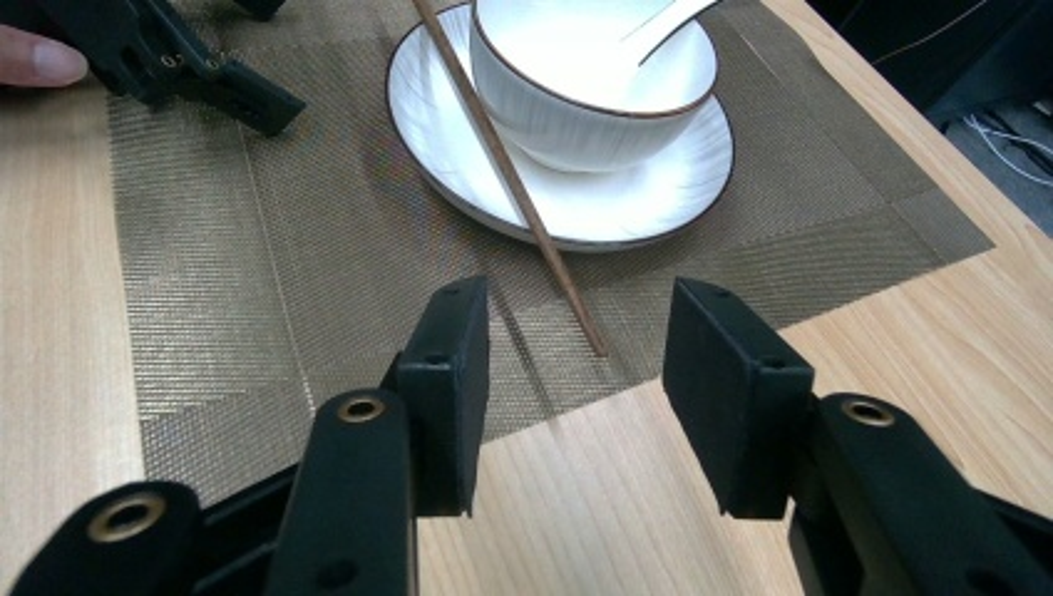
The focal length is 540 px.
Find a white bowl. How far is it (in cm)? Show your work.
Position in the image: (589, 125)
Opposite edges: (478, 85), (711, 85)
Apparent span = 711 - 478 = 233 px
True span ≈ 10.3 cm
Distance from the camera = focal length * true span / apparent span = 540 * 10.3 / 233 = 23.9 cm
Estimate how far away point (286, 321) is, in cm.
22.1
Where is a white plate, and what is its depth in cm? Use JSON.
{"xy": [609, 212], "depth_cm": 27.6}
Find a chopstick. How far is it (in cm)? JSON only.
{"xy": [480, 117], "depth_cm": 24.7}
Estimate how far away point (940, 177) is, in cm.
35.7
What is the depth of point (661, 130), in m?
0.226
